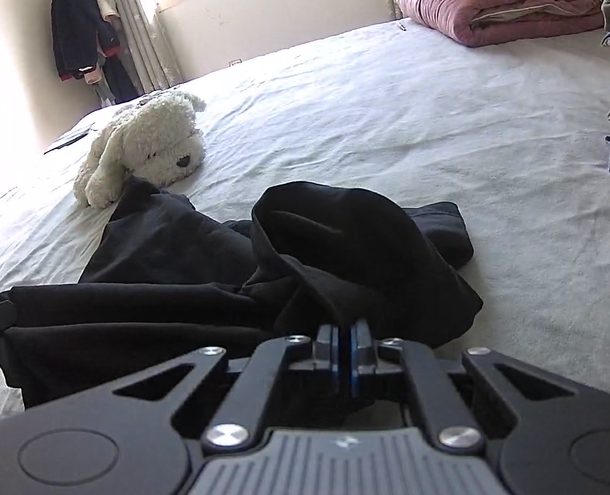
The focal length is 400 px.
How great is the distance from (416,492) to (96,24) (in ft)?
8.76

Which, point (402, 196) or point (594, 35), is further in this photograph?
point (594, 35)

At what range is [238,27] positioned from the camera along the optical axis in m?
2.22

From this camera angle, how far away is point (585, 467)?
4.2 cm

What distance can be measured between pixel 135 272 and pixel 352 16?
231.7 cm

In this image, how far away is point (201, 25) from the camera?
2223 millimetres

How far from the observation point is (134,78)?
2333 mm

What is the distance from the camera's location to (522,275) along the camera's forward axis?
21.7 centimetres

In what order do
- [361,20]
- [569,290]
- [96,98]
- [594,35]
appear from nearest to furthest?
[569,290], [594,35], [361,20], [96,98]

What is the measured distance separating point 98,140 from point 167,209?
0.40m

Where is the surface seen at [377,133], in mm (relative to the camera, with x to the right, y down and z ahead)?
(85, -136, 452)

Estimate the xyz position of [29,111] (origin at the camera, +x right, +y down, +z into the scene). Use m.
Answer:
(-1.672, -0.765, 1.836)

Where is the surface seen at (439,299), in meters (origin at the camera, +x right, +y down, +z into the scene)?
(0.058, 0.023, 0.166)

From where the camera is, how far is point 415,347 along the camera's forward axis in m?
0.10

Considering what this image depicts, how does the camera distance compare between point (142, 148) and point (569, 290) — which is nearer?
point (569, 290)

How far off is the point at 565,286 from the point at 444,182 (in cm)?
15.5

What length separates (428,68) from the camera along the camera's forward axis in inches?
24.42

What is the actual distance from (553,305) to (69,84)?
2.84 meters

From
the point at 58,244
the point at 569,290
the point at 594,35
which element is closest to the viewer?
the point at 569,290

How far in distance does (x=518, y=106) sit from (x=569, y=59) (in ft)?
0.79

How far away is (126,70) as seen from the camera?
7.526 ft

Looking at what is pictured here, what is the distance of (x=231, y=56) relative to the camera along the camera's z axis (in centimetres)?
233.9

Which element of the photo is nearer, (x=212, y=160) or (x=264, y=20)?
(x=212, y=160)
